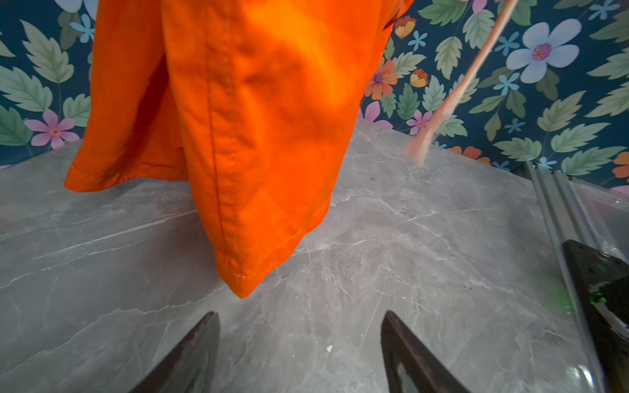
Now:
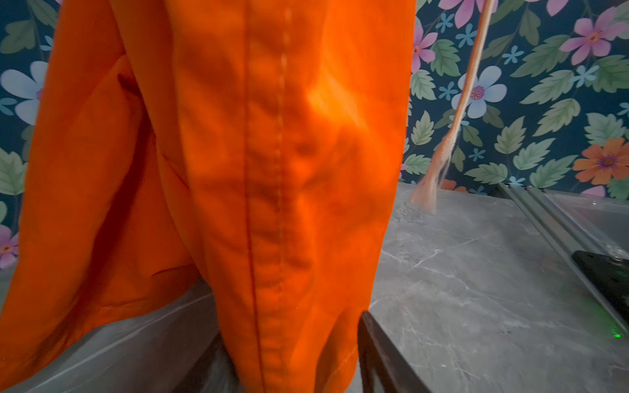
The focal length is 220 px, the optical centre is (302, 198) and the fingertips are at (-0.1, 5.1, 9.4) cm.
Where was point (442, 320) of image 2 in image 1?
[415, 267]
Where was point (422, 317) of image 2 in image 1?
[399, 260]
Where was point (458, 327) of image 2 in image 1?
[427, 274]
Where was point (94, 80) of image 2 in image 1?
out of view
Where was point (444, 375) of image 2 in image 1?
[402, 303]
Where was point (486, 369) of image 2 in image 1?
[438, 308]
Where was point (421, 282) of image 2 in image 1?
[408, 234]
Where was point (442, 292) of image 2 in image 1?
[424, 246]
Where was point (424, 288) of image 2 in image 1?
[410, 239]
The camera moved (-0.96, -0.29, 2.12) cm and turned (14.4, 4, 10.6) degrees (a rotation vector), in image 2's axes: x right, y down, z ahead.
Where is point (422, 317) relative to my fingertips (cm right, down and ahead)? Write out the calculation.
In image 1: (399, 260)
Lens distortion: small, but non-square pixels can throw off triangulation
Estimated depth ≈ 23.9 cm
Right of the camera ≈ 13.2 cm
Down from the camera ≈ 12.1 cm
Offset = (right, down, depth) − fingertips = (13.2, 12.1, 23.9) − (-0.1, 5.1, 9.4) = (13.3, 7.0, 14.5) cm
Would closing now pinch that exact spot? no
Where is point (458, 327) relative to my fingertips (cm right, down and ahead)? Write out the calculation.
In image 1: (427, 274)
Lens distortion: small, but non-square pixels can throw off triangulation
Estimated depth ≈ 23.0 cm
Right of the camera ≈ 16.5 cm
Down from the camera ≈ 12.6 cm
Offset = (right, down, depth) − fingertips = (16.5, 12.6, 23.0) − (-0.1, 5.1, 9.4) = (16.6, 7.5, 13.6) cm
Would closing now pinch that exact spot? no
